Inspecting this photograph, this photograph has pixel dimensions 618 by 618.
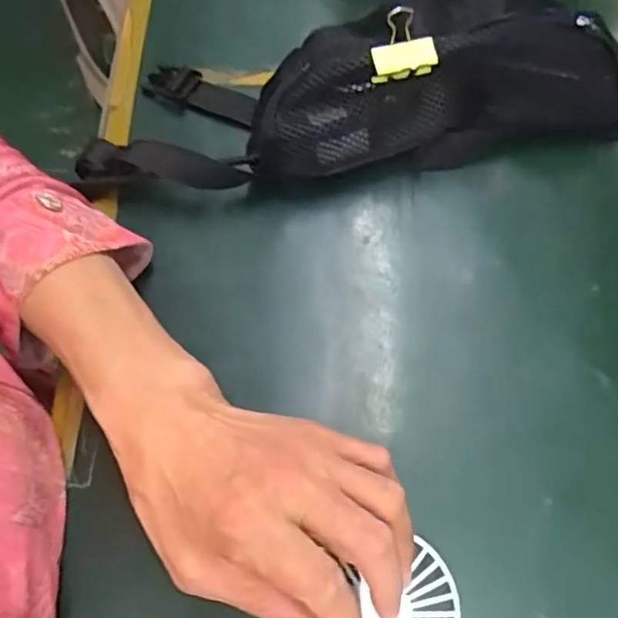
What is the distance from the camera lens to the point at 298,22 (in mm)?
525

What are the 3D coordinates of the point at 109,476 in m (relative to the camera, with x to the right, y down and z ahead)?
(-0.113, 0.098, 0.370)

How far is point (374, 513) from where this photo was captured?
264mm

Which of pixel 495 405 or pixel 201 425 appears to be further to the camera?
pixel 495 405

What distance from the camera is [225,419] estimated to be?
0.966ft

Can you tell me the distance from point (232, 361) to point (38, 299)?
11.3cm

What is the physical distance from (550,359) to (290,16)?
36.4 cm

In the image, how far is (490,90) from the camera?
40.6 centimetres

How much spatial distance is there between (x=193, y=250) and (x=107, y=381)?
0.489ft

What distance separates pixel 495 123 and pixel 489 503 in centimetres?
26.0

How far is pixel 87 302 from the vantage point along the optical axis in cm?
32.6

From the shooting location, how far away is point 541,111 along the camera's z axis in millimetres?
416

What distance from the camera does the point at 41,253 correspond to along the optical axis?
333 mm

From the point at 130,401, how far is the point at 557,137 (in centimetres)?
33.6

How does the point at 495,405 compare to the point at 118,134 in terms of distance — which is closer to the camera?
the point at 495,405

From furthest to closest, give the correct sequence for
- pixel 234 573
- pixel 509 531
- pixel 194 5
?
1. pixel 194 5
2. pixel 509 531
3. pixel 234 573

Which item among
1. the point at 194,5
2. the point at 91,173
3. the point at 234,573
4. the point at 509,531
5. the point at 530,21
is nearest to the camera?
the point at 234,573

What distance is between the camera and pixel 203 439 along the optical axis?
0.921ft

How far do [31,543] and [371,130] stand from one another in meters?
0.309

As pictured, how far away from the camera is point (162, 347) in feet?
1.069

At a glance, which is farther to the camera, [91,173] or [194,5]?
[194,5]

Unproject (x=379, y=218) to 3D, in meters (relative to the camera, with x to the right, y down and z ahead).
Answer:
(0.051, -0.063, 0.419)

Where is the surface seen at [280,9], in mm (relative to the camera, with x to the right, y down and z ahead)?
(-20, -254, 530)
